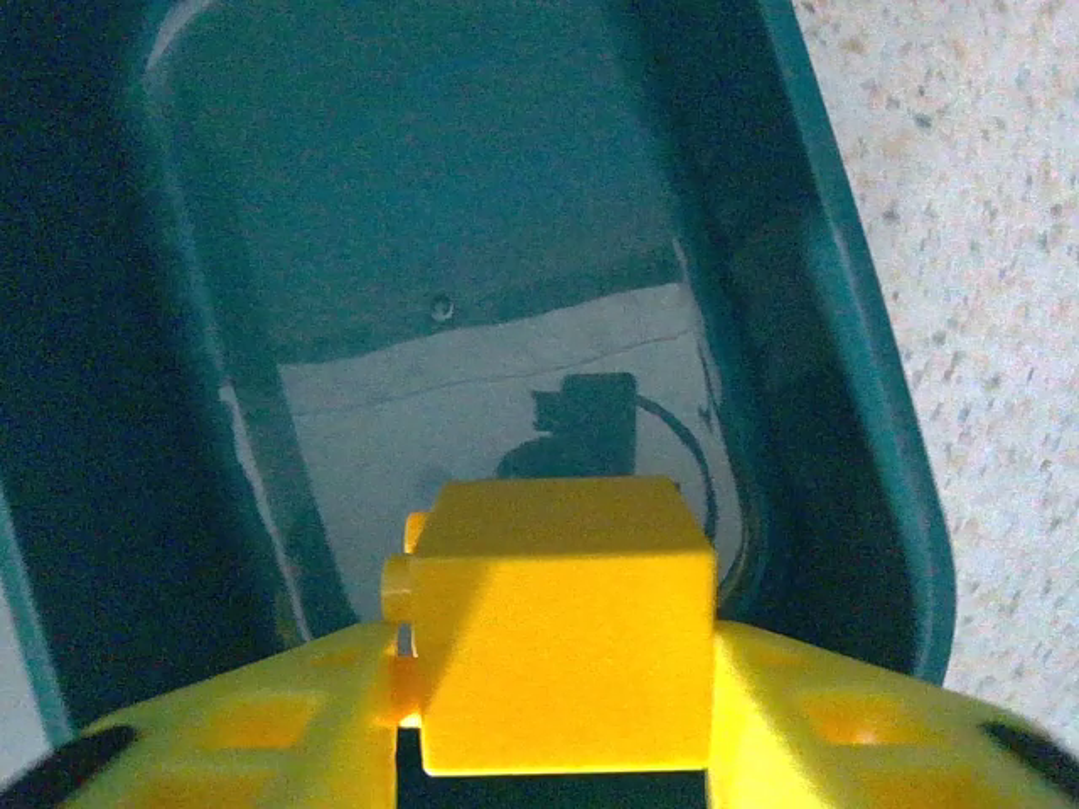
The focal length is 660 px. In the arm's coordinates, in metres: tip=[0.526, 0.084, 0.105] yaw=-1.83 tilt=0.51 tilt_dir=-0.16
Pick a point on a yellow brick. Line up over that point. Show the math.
Yellow brick: at (565, 641)
Where the gripper would land: (551, 656)
Error right in the picture ≈ 0.002 m
Error up in the picture ≈ 0.005 m
Picture right, in the arm's axes = (cos(yaw), sin(yaw)) = (cos(-1.83), sin(-1.83)) = (-0.256, -0.967)
Picture up, in the arm's axes = (-sin(yaw), cos(yaw)) = (0.967, -0.256)
Move = error right · picture right + error up · picture up = 0.002 · (-0.256, -0.967) + 0.005 · (0.967, -0.256) = (0.004, -0.003) m
New position = tip + move = (0.526, 0.084) + (0.004, -0.003) = (0.530, 0.081) m
Length of the move = √(0.004² + (-0.003)²) = 0.005 m
Lined up before the move (within 0.02 m)? 0.005 < 0.02, so yes
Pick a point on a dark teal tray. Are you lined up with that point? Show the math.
Dark teal tray: at (860, 337)
Where the gripper would land: (551, 656)
Error right in the picture ≈ 0.052 m
Error up in the picture ≈ 0.048 m
Picture right, in the arm's axes = (cos(yaw), sin(yaw)) = (cos(-1.83), sin(-1.83)) = (-0.256, -0.967)
Picture up, in the arm's axes = (-sin(yaw), cos(yaw)) = (0.967, -0.256)
Move = error right · picture right + error up · picture up = 0.052 · (-0.256, -0.967) + 0.048 · (0.967, -0.256) = (0.033, -0.063) m
New position = tip + move = (0.526, 0.084) + (0.033, -0.063) = (0.559, 0.021) m
Length of the move = √(0.033² + (-0.063)²) = 0.071 m
Lined up (within 0.02 m)? 0.071 ≥ 0.02, so no
